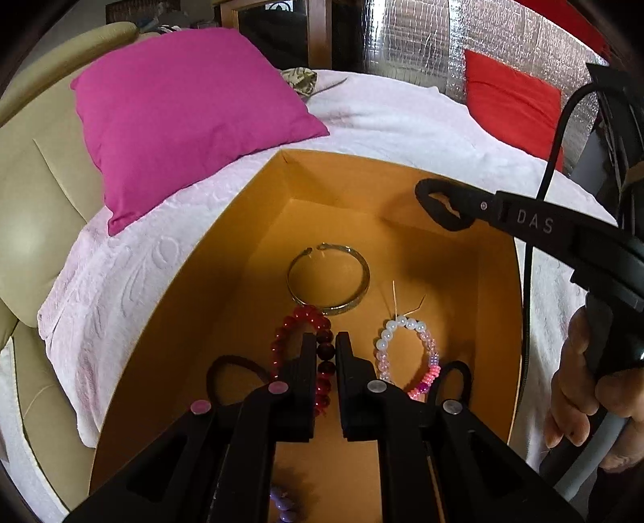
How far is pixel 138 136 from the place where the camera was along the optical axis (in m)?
0.21

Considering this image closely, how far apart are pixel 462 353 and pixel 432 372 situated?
0.03 metres

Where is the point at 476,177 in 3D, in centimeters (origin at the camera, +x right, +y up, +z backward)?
(23.4, 15.0, -30.0)

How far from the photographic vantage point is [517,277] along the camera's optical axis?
114 mm

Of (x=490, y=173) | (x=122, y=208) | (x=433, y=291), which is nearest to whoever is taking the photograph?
(x=433, y=291)

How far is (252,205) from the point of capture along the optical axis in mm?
182

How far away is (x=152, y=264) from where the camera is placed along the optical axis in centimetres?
21.4

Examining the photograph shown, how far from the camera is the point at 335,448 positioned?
121 millimetres

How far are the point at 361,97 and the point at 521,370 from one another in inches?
21.41

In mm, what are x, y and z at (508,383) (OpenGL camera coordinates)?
(96, -55, -91)

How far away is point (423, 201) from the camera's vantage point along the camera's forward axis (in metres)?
0.15

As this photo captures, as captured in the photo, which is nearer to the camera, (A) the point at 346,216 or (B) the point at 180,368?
(B) the point at 180,368

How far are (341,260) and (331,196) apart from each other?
69mm

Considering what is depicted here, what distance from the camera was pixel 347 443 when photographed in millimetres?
123

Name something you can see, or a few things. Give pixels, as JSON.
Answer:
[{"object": "red bead bracelet", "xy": [299, 319]}]

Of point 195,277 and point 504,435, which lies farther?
point 195,277

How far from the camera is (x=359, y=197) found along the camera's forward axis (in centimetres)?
21.3

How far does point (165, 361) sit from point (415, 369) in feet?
0.53
